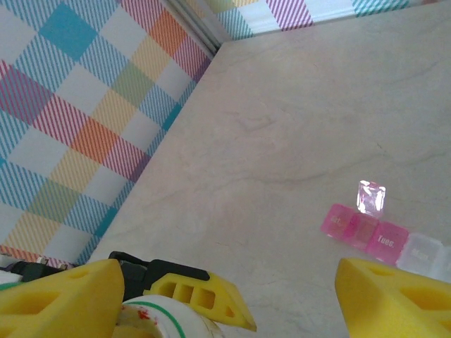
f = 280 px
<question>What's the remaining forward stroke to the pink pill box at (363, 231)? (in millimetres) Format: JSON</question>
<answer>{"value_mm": 177}</answer>
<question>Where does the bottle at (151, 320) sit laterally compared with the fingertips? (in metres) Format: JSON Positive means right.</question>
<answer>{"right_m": -0.027}</answer>
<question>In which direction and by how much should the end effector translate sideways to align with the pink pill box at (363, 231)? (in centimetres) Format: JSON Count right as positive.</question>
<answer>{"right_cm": 15.4}</answer>
